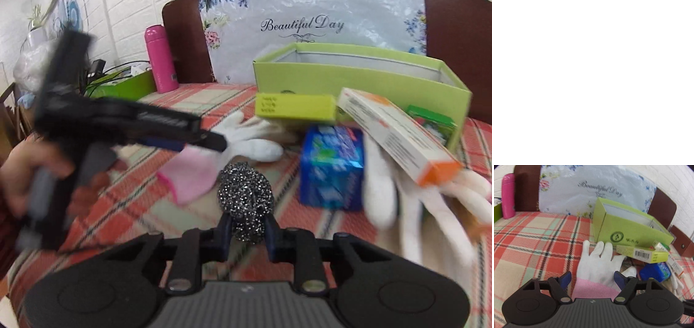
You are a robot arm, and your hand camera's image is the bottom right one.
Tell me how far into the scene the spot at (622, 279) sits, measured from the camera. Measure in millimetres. The spot at (622, 279) sits about 110 mm away.
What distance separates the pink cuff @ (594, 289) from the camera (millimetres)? I'd estimate 129 mm.
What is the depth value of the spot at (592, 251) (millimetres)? Its depth is about 216 mm.
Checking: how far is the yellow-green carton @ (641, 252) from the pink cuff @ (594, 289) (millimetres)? About 102 mm apart.
